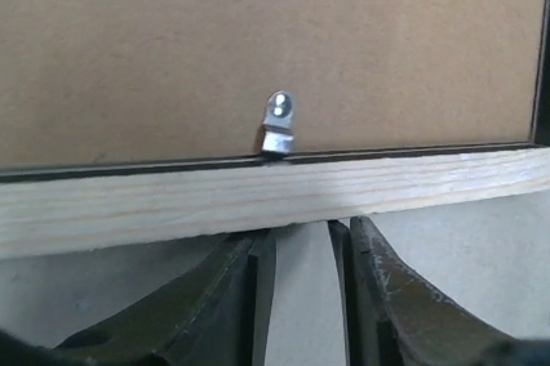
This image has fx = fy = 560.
> How far ahead of your fingertips is the small metal clip seen at (278, 138), counting only the way the gripper faces?
approx. 15mm
> left/right distance from the fingertips to the small metal clip seen at (278, 138)
7mm to the left
